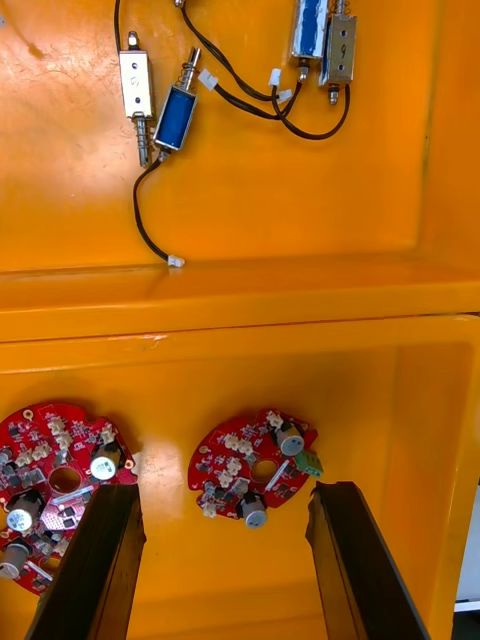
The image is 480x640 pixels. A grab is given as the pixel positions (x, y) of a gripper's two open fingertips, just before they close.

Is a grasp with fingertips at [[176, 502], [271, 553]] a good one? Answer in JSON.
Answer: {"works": false, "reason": "slips"}

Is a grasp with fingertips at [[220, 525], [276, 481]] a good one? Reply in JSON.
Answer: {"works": true}

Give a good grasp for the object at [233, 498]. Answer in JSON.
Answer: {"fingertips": [[195, 424], [278, 500]]}

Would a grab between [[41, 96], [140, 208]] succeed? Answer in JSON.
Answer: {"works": false, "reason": "misses"}

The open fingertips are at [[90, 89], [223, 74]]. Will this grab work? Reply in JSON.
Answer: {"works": false, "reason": "blocked"}

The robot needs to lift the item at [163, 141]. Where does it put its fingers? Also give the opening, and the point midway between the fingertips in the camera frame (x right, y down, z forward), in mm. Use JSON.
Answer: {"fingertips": [[106, 33], [189, 174]], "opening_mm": 78, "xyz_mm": [-42, -106, 205]}

